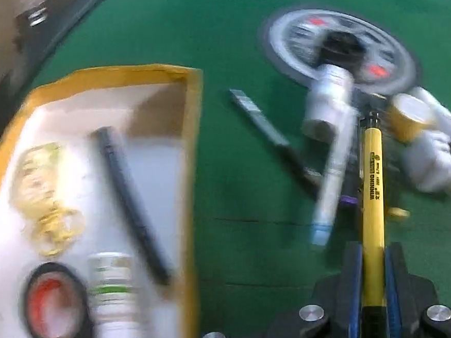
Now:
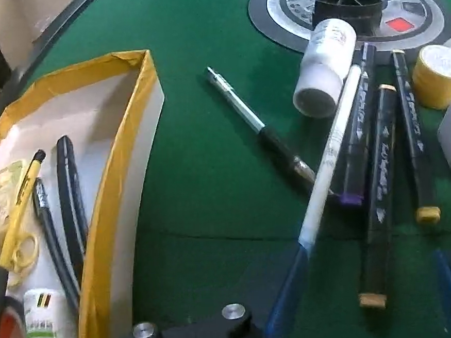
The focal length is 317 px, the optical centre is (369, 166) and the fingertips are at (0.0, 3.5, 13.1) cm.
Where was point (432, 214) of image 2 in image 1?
[398, 213]
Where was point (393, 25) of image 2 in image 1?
[372, 71]
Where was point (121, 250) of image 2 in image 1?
[188, 233]
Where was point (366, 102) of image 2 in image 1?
[356, 134]
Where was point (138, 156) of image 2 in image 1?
[190, 157]
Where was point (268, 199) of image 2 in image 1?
[285, 195]
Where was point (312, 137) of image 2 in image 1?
[316, 153]
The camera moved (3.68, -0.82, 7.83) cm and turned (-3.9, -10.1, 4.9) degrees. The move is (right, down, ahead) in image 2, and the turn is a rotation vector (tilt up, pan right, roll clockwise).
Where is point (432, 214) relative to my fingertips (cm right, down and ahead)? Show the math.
Match in image 1: (398, 213)
Lens distortion: small
Without the rotation = (398, 213) rotated by (3.9, 10.1, -4.9) degrees = (459, 187)
Disparity in x = 459 − 432 = 27 px
Pixels from centre = 459 − 369 = 90 px
Depth = (focal length × move right − pixels from centre × move ahead) ÷ disparity = (317 × 3.68 − 90 × 7.83) ÷ 27 = (1166.56 − 704.7) ÷ 27 = 461.86 ÷ 27 = 17.1 cm
Right of the camera = (x − centre x) × depth ÷ focal length = (432 − 369) × 17.1 ÷ 317 = 3.4 cm
Down from the camera = (y − centre y) × depth ÷ focal length = (214 − 166) × 17.1 ÷ 317 = 2.6 cm
Offset = (right, down, depth) − fingertips = (3.4, 2.6, 17.1) − (0.0, 3.5, 13.1) = (3.4, -0.9, 4.0) cm
Would the fingertips close on that exact spot? no
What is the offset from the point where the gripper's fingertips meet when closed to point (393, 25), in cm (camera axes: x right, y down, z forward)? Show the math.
Match in image 1: (372, 71)
Lens distortion: significant, but it mostly cancels in the depth
Without the rotation = (372, 71) rotated by (3.9, 10.1, -4.9) degrees = (420, 43)
Disparity in x = 420 − 393 = 27 px
Pixels from centre = 420 − 369 = 51 px
Depth = (focal length × move right − pixels from centre × move ahead) ÷ disparity = (317 × 3.68 − 51 × 7.83) ÷ 27 = (1166.56 − 399.33) ÷ 27 = 767.23 ÷ 27 = 28.4 cm
Right of the camera ≈ 2.4 cm
Down from the camera ≈ -13.6 cm
Offset = (right, down, depth) − fingertips = (2.4, -13.6, 28.4) − (0.0, 3.5, 13.1) = (2.4, -17.1, 15.3) cm
Would the fingertips close on that exact spot? no
